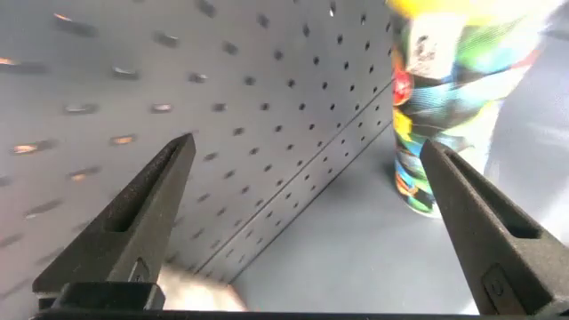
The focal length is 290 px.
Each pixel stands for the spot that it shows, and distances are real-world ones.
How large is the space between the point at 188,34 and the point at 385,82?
0.20 m

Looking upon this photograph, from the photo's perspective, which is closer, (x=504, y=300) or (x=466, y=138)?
(x=504, y=300)

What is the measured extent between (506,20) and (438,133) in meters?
0.07

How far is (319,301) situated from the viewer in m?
0.26

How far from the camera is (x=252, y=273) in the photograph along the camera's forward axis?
29.4 cm

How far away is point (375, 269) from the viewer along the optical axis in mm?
257

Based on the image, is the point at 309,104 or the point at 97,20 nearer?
the point at 97,20

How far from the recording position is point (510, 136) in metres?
0.28

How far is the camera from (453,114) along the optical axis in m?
0.15

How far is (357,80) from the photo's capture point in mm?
250

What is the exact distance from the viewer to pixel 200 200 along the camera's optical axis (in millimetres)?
216

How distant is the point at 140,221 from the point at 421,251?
0.24 m

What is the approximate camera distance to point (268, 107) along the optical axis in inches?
8.17

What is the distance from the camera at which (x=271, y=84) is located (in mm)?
199

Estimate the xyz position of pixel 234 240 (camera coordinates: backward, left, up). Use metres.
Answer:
(-0.267, 0.045, -0.070)

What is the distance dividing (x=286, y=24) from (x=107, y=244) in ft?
0.52

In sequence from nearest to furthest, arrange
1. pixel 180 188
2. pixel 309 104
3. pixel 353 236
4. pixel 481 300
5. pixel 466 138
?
pixel 481 300 < pixel 180 188 < pixel 466 138 < pixel 309 104 < pixel 353 236

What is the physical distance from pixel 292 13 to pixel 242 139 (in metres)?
0.09

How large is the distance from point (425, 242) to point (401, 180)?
63 millimetres

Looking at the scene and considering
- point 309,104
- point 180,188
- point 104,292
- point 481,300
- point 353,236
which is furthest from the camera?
point 353,236

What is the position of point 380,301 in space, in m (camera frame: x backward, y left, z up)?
(-0.243, -0.082, -0.115)

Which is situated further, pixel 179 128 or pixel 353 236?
pixel 353 236

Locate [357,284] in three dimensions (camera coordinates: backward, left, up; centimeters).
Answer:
(-25.6, -6.6, -10.6)
